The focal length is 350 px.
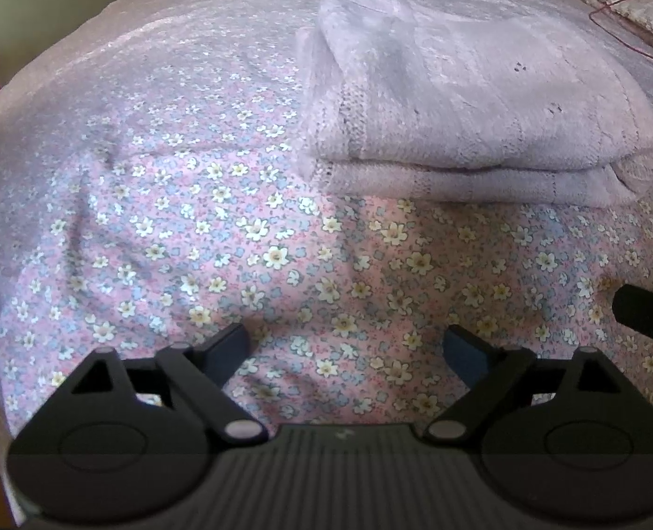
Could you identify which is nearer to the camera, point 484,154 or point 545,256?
point 484,154

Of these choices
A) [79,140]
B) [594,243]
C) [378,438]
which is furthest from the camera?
[79,140]

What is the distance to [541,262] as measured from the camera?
0.155 m

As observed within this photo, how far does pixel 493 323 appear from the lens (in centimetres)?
14.8

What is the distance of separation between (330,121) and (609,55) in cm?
18.3

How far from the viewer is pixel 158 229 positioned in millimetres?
172

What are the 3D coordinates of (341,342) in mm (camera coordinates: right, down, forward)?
(6, 34, 149)

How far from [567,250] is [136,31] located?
1.952 feet

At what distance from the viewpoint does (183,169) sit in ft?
0.623

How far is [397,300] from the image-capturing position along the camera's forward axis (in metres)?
0.156

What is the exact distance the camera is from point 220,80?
0.245 m

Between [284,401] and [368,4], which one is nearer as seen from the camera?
[284,401]

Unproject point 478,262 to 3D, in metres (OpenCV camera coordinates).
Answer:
(0.074, -0.001, 0.159)

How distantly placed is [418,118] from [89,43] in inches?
25.59

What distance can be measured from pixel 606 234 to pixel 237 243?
209 mm

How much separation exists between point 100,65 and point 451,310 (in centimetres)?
47.3

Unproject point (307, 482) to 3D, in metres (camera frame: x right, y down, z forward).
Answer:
(-0.003, 0.035, 0.049)

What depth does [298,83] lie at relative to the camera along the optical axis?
0.750 feet

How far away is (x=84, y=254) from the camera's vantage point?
15.3 cm

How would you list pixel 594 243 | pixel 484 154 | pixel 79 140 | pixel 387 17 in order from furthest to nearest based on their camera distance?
pixel 79 140 > pixel 387 17 > pixel 594 243 > pixel 484 154

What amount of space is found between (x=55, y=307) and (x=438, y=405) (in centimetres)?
18.4

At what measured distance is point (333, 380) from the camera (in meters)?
0.141

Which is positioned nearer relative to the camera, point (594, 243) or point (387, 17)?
point (594, 243)
